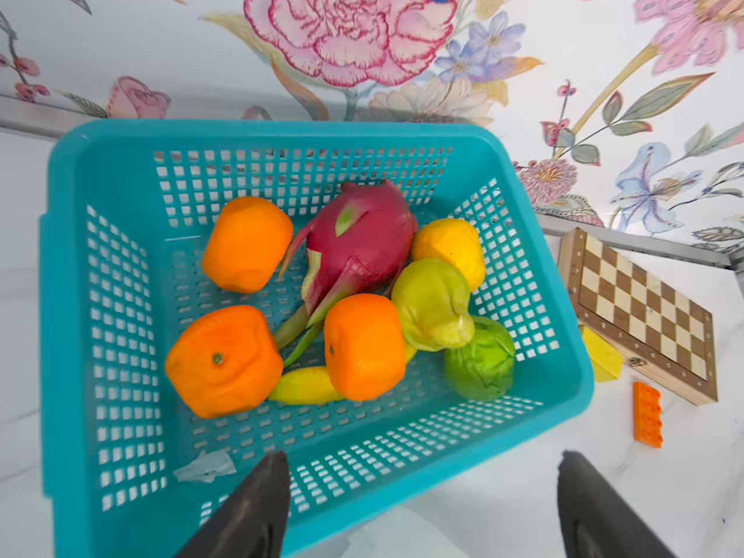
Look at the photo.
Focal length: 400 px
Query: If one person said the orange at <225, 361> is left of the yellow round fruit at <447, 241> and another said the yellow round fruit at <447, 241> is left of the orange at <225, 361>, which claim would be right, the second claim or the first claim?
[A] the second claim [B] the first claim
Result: B
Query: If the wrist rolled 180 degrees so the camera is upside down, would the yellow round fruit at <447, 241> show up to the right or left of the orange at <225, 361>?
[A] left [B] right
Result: A
